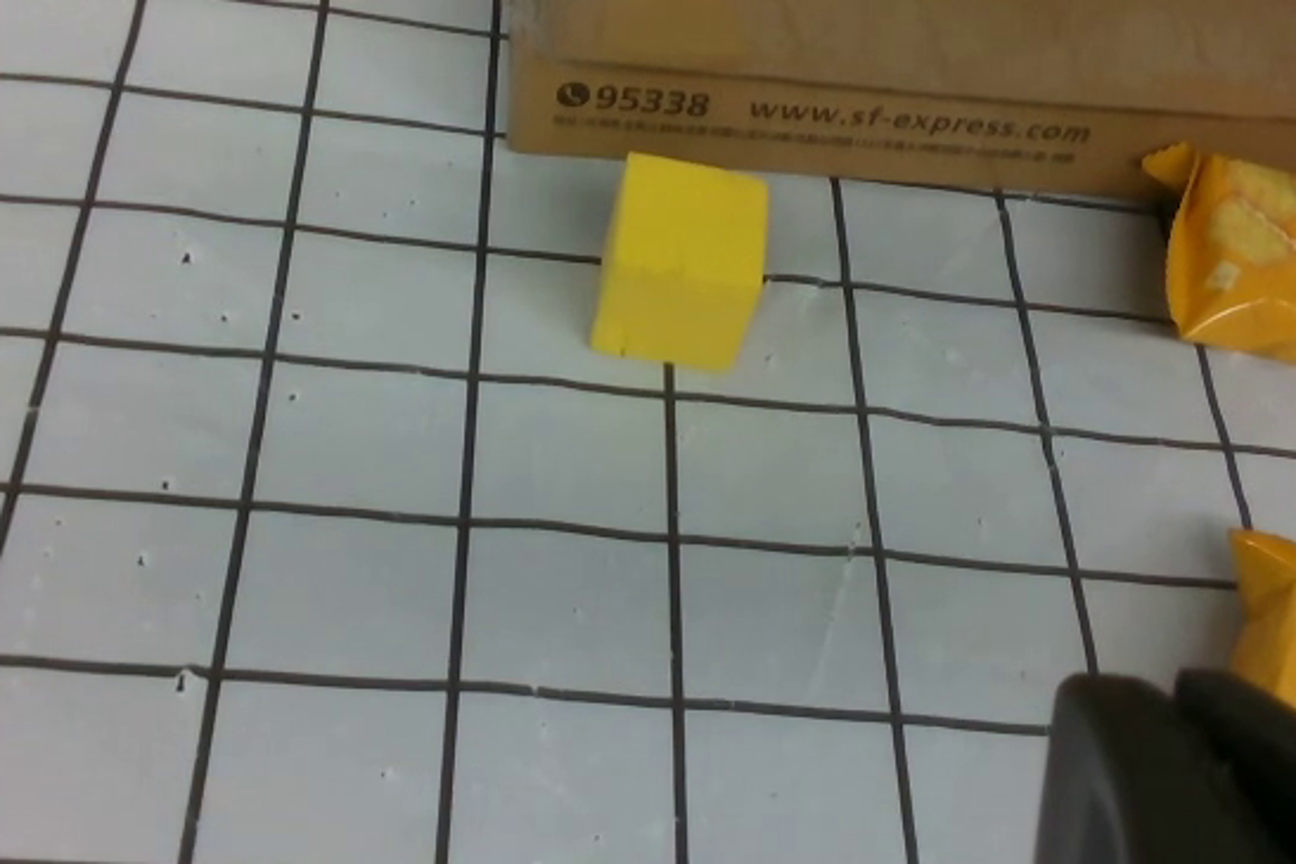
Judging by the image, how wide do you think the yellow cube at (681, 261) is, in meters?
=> 0.038 meters
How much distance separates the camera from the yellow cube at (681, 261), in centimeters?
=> 33.5 centimeters
